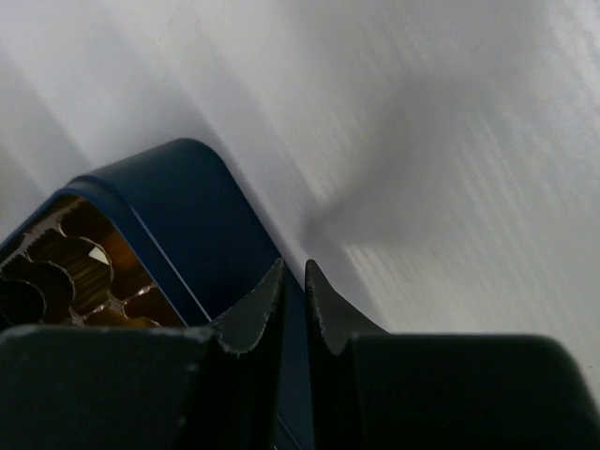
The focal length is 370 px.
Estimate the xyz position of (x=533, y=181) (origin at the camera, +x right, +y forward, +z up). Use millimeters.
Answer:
(73, 114, 14)

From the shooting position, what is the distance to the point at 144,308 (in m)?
0.16

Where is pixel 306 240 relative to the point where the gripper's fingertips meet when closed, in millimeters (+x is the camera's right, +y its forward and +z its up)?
(5, 11, 11)

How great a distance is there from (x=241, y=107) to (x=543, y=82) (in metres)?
0.10

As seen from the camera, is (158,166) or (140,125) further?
(140,125)

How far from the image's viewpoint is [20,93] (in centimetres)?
19.9

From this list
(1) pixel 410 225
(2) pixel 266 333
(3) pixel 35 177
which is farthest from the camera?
(3) pixel 35 177

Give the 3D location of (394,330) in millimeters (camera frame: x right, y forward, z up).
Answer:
(41, 163, -47)

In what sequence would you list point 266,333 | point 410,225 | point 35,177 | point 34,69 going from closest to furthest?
point 266,333 < point 410,225 < point 34,69 < point 35,177

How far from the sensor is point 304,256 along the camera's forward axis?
165mm

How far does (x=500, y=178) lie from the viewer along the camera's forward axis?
0.12 meters

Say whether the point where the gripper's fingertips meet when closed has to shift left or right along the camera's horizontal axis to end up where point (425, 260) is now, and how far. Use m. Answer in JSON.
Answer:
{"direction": "right", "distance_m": 0.050}

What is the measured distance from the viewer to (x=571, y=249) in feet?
0.39

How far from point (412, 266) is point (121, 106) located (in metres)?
0.15

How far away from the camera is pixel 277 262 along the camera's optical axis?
0.474 feet

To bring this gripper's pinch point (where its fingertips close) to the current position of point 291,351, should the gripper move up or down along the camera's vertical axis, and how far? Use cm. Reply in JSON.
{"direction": "down", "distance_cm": 3.5}

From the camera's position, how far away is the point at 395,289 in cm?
15.3

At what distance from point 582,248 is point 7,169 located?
310mm

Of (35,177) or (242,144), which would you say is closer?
(242,144)

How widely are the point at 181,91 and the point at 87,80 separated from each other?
5.7 cm

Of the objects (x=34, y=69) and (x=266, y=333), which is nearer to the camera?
(x=266, y=333)

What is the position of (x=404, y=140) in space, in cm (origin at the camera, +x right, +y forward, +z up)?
(3.5, 12.5, 2.9)

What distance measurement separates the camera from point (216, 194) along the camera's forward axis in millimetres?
148

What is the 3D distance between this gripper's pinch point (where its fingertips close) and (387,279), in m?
0.04

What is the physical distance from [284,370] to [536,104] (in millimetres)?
128

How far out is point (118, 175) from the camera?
0.13m
